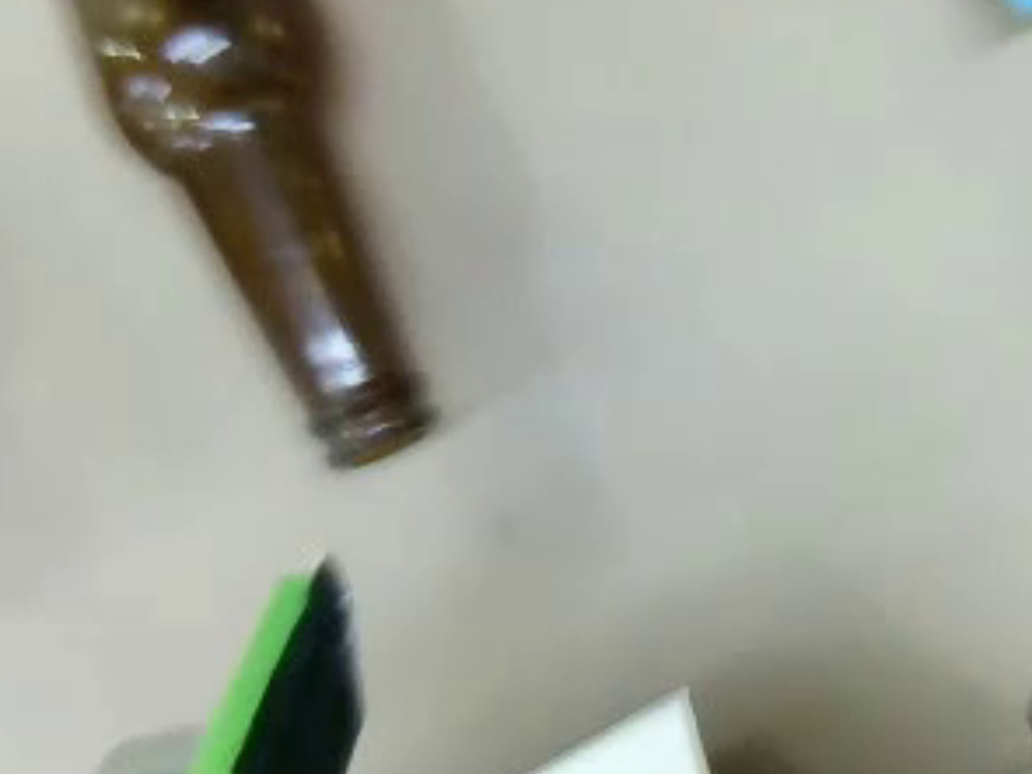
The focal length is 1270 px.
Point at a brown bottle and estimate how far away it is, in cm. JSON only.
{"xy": [218, 61], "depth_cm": 22.9}
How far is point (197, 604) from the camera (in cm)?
25.4
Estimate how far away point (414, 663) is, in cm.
24.8
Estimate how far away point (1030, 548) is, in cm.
23.3
